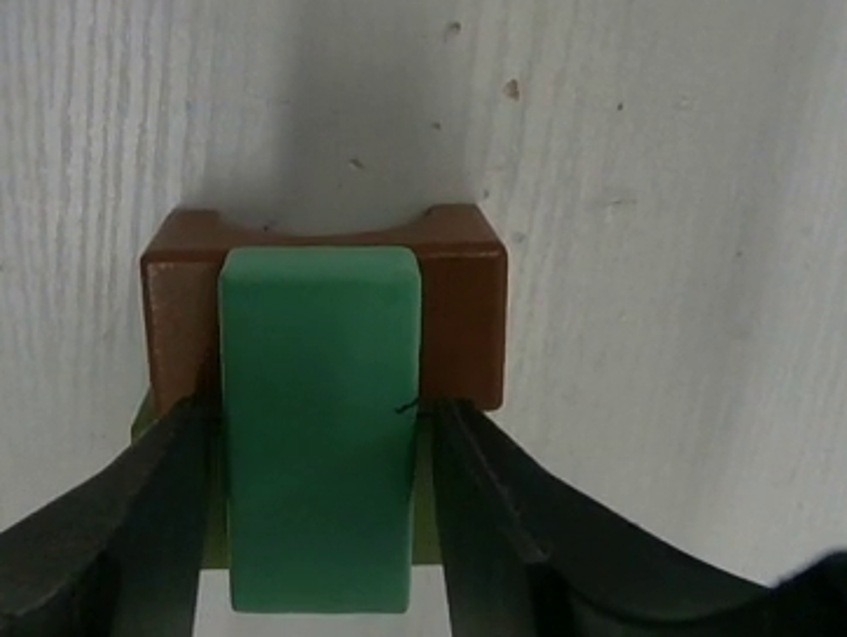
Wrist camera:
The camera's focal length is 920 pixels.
Operator: Suppose someone rolled the green block seen at x=321, y=326 directly at the brown block seen at x=462, y=256. Would it head toward the left or right of the photo?
Robot: Right
Operator: Wiping the photo from its left edge toward its right edge, which gets reached sooner, the green block seen at x=321, y=326 or the brown block seen at x=462, y=256?
Robot: The green block
